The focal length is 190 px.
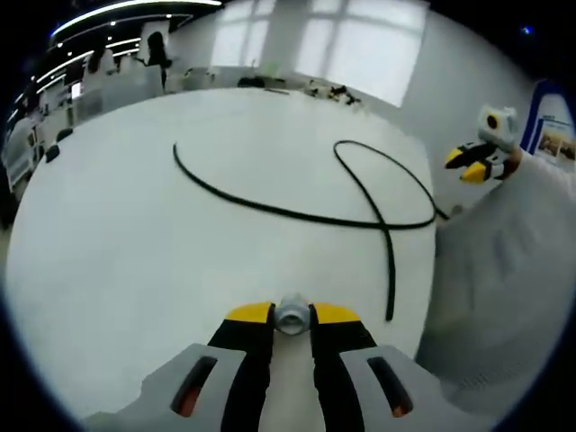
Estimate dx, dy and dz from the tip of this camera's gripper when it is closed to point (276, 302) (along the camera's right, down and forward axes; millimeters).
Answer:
(-14, 5, 17)

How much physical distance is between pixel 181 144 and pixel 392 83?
2.356 meters

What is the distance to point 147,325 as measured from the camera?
0.090 meters

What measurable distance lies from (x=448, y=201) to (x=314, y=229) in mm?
2607

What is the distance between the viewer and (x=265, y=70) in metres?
2.282

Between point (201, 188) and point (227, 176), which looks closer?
point (201, 188)

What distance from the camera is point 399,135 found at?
941 mm

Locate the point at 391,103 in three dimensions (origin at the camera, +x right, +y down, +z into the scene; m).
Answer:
(1.174, -1.346, 1.712)

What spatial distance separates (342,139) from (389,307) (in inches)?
17.69

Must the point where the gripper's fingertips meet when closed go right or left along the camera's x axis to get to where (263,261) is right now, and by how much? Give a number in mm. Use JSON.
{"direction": "left", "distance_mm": 27}

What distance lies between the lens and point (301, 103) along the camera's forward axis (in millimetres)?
857

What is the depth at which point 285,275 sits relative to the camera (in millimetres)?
152

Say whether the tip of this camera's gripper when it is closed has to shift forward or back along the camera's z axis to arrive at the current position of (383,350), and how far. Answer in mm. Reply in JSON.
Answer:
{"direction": "back", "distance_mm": 64}

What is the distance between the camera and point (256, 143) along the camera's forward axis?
1.093 feet

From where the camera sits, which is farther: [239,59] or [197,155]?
[239,59]

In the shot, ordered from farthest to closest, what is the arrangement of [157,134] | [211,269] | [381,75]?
[381,75] → [157,134] → [211,269]

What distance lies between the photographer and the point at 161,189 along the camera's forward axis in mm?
192

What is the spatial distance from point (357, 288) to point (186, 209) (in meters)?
0.185

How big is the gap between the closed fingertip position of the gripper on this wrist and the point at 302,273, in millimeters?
43

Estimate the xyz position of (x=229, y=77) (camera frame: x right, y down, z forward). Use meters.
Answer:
(-0.636, -1.461, 1.521)

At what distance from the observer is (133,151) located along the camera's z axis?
0.795 ft

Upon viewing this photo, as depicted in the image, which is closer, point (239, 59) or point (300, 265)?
point (300, 265)

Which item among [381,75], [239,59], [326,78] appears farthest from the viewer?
[239,59]

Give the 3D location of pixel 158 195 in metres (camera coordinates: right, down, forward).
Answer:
(-0.154, -0.026, 0.183)

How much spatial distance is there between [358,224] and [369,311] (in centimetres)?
10.8

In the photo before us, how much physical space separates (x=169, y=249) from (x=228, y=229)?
5.9cm

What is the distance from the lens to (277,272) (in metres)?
0.153
